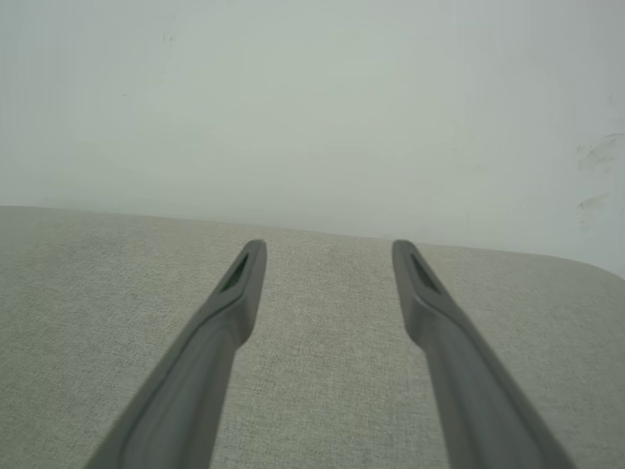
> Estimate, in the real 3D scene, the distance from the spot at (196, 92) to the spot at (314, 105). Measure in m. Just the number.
0.209
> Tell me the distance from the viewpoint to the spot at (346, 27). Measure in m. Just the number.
0.472
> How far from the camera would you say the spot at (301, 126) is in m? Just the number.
0.554
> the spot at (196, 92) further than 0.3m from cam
yes
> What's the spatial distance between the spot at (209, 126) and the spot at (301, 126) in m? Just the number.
0.170
